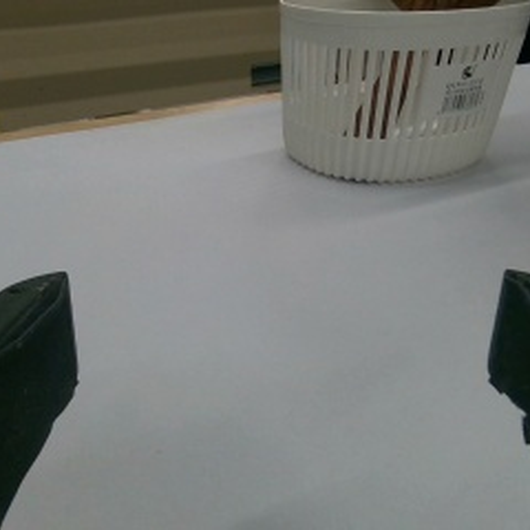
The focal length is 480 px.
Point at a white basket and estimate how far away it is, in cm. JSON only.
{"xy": [396, 73], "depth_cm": 26.6}
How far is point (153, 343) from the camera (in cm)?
19.6
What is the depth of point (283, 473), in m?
0.147
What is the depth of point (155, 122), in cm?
43.0
